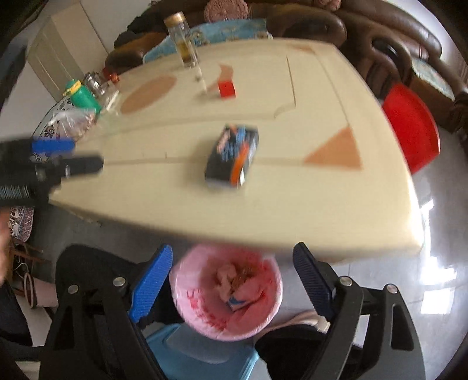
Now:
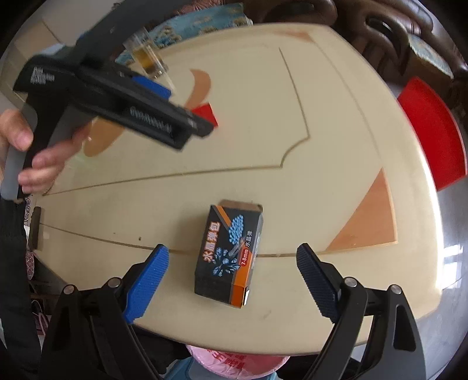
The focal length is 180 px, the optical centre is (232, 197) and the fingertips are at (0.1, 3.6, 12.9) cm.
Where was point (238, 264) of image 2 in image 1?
[239, 154]
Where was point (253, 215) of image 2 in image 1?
[252, 132]
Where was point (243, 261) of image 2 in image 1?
[243, 152]
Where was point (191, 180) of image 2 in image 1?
[210, 122]
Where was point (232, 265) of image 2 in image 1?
[235, 155]
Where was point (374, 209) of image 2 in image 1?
[341, 147]
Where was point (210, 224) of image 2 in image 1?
[223, 134]
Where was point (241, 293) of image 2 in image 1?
[238, 170]
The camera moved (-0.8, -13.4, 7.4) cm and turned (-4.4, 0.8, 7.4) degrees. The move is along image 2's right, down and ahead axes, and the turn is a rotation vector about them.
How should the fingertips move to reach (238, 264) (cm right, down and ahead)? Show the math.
Same point in image 1: (239, 154)
Lens distortion: small
Corrected for the turn = (239, 154) rotated by (4.4, -0.8, -7.4) degrees = (230, 139)
Shift in y = 139 - 264 = -125 px
Pixels from centre = 139 - 197 = -58 px
Depth = (focal length * move down - pixels from centre * move ahead) / shift = (180 * (-13.4) - (-58) * 7.4) / (-125) = (-2412 - (-429.2)) / (-125) = -1982.8 / (-125) = 15.9 cm
Right of the camera: about 0.6 cm
Down from the camera: about 6.2 cm
From the fingertips = (right, down, depth) - fingertips = (0.6, 6.2, 15.9) - (0.1, 3.6, 12.9) = (0.5, 2.6, 3.0) cm
Between the fingers? no
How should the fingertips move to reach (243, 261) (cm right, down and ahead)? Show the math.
Same point in image 1: (243, 152)
Lens distortion: small
Corrected for the turn = (243, 152) rotated by (4.4, -0.8, -7.4) degrees = (234, 136)
Shift in y = 136 - 261 = -125 px
Pixels from centre = 136 - 197 = -61 px
Depth = (focal length * move down - pixels from centre * move ahead) / shift = (180 * (-13.4) - (-61) * 7.4) / (-125) = (-2412 - (-451.4)) / (-125) = -1960.6 / (-125) = 15.7 cm
Right of the camera: about 1.0 cm
Down from the camera: about 5.8 cm
From the fingertips = (right, down, depth) - fingertips = (1.0, 5.8, 15.7) - (0.1, 3.6, 12.9) = (0.9, 2.2, 2.8) cm
Between the fingers? no
